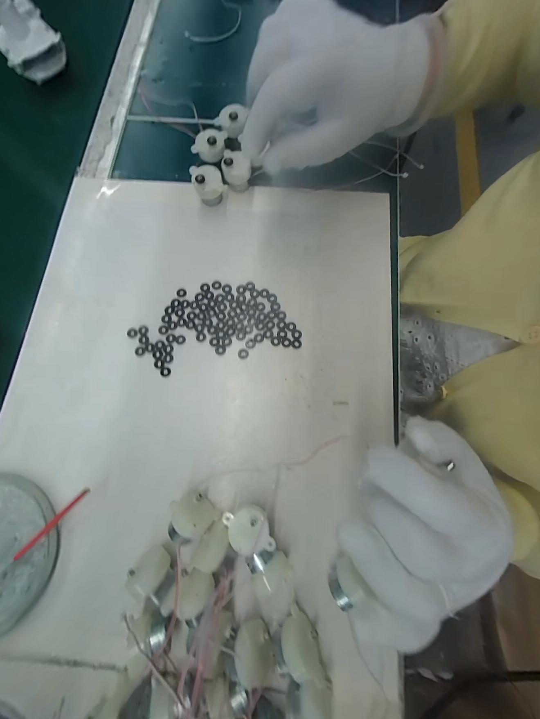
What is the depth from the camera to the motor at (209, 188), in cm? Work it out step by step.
Edges: (207, 164), (207, 205)
Physical size parallel to the image plane: about 4.6 cm
Size in the image = 205 - 164 = 41 px
Focal length: about 240 px
Distance from the camera = focal length * physical size / size in the image = 240 * 4.6 / 41 = 26.9 cm
